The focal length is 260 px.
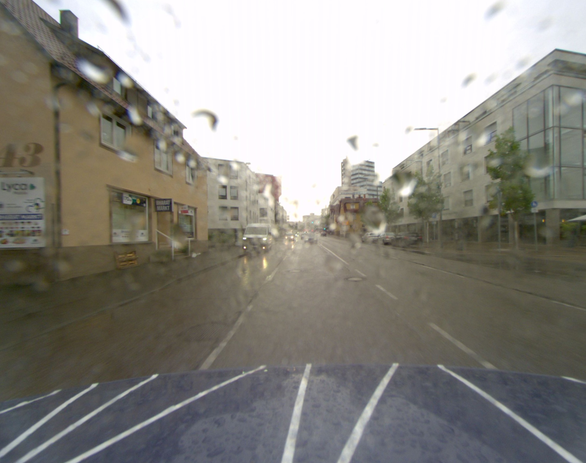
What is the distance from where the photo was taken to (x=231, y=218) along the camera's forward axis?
1379 inches

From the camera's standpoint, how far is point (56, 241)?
8.69m

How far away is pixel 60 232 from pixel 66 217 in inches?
20.9

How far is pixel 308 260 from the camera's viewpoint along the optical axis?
599 inches

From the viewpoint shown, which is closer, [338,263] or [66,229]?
[66,229]

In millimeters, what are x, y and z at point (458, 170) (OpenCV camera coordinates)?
(20280, -7354, 30003)

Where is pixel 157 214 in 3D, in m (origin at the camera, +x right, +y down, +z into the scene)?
(-7.02, -0.89, 13.96)

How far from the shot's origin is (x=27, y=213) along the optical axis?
863 centimetres

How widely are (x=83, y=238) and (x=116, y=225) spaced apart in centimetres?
240

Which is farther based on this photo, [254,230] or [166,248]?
[254,230]

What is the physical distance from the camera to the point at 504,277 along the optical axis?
845cm

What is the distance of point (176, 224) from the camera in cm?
1644

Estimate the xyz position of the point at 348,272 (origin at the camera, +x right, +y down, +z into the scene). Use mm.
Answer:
(2263, 1665, 10157)

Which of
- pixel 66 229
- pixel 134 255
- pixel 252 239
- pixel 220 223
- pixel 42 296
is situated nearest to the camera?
pixel 42 296

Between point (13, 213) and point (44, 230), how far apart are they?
3.42ft

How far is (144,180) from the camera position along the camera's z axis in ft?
44.0

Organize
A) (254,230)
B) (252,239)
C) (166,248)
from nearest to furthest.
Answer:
(166,248)
(252,239)
(254,230)

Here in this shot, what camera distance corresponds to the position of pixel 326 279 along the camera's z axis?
9117mm

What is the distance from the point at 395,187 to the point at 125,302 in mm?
52408

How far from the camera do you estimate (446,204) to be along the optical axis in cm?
3298

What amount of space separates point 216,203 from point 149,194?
2065cm

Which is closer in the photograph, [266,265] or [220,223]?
[266,265]

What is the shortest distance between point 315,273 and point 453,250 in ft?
47.7
